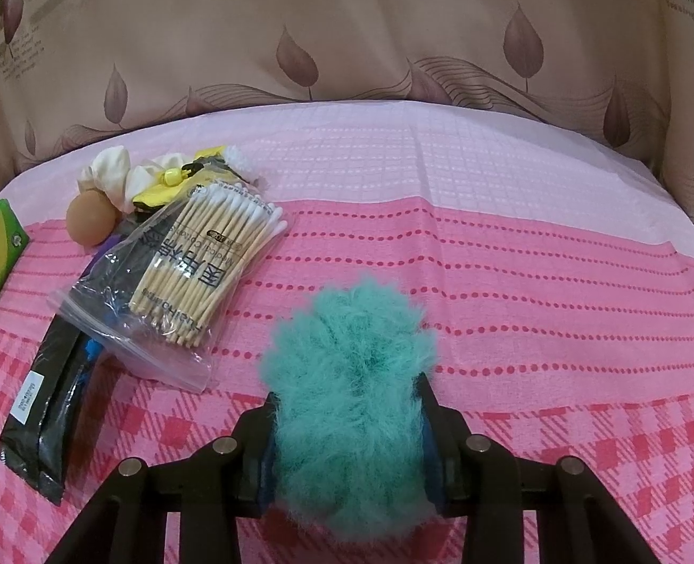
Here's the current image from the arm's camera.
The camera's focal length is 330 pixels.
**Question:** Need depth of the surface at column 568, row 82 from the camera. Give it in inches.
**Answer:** roughly 11 inches

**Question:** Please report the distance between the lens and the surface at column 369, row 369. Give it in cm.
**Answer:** roughly 11 centimeters

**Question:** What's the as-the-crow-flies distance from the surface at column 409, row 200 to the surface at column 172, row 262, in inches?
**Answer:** roughly 6 inches

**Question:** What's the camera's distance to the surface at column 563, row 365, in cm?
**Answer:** roughly 12 centimeters

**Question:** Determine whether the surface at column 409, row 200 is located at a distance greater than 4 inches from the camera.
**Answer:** yep

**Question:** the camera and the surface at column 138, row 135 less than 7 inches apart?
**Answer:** nope

